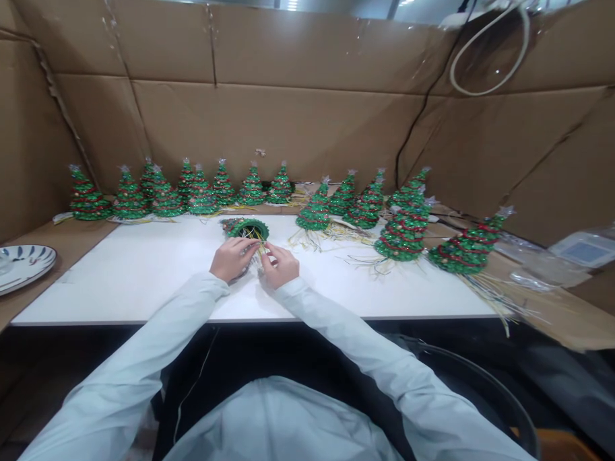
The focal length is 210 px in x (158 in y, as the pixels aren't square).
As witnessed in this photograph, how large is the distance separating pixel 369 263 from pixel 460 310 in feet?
0.585

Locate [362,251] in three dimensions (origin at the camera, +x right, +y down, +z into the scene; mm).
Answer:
(131, 69, 580)

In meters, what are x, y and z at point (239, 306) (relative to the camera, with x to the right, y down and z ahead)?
(-0.117, 0.172, 0.351)

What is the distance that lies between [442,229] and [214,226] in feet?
2.302

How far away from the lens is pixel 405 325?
101.5 cm

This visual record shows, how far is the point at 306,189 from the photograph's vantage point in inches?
40.83

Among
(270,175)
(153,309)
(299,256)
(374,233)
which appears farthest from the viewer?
(270,175)

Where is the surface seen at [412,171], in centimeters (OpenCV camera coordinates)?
(39.3, -30.9, 92.6)

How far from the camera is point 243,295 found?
37.5 cm

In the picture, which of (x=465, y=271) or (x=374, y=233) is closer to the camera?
(x=465, y=271)

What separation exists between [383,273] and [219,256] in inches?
13.97

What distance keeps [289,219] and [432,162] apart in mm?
570

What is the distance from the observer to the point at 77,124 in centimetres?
49.1

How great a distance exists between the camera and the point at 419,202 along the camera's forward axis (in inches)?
23.37

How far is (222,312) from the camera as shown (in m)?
0.333

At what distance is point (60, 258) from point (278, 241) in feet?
1.625

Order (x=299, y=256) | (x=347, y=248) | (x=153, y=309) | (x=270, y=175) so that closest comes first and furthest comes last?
(x=153, y=309) → (x=299, y=256) → (x=347, y=248) → (x=270, y=175)

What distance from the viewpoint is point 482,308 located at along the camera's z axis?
18.65 inches

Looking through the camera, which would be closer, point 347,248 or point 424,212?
point 424,212

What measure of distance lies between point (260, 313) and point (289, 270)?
4.12 inches

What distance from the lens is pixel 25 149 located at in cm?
36.1

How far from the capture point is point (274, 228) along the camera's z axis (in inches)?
24.62
